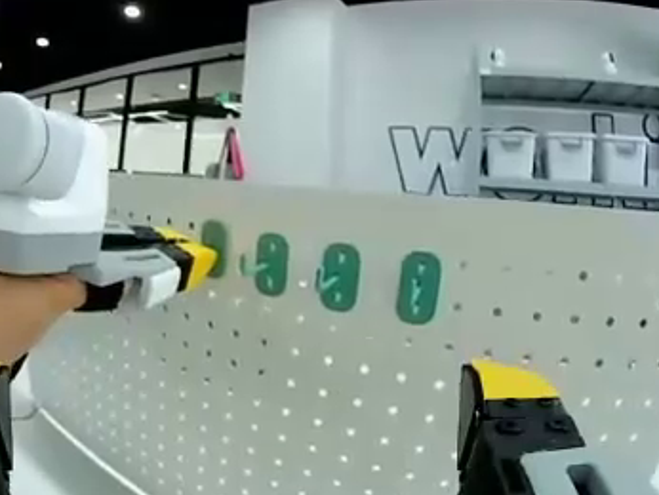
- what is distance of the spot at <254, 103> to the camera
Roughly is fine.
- 2.7 m
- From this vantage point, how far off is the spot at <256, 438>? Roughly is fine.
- 0.3 m
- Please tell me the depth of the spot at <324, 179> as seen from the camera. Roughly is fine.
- 2.6 m
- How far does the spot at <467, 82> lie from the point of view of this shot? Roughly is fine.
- 2.4 m
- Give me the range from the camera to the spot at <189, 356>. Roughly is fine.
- 0.3 m
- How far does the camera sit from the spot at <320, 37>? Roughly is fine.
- 2.5 m
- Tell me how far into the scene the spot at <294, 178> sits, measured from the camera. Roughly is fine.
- 2.7 m
